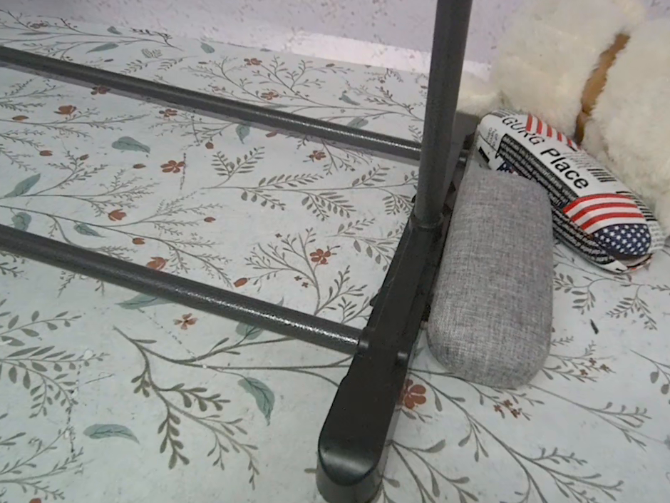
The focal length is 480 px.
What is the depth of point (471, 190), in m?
0.303
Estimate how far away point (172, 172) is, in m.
0.352
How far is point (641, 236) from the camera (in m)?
0.297
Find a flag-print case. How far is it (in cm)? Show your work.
Location: (574, 184)
Edges: (486, 116), (644, 262)
Size in pixels = sqrt((644 - 486)**2 + (262 - 116)**2) = 215 px
Actual size ~ 15.4 cm
Depth = focal length * actual size / size in pixels = 480 * 15.4 / 215 = 34.4 cm
